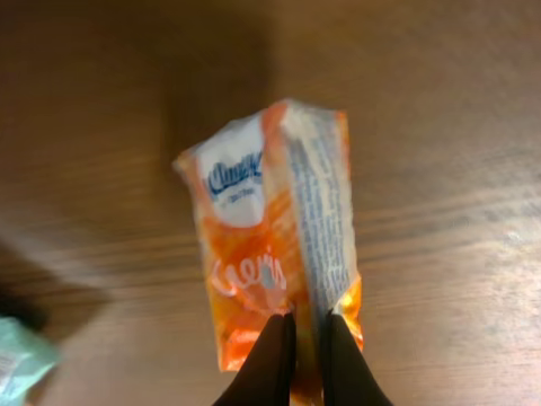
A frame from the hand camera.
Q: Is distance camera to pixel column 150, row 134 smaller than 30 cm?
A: yes
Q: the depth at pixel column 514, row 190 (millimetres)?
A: 137 mm
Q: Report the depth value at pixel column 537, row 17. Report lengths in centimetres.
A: 11.2 cm
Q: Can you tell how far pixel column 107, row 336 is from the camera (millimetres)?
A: 217 mm
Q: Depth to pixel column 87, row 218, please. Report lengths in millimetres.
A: 182 mm
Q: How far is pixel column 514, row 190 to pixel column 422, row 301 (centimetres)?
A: 6.5 cm
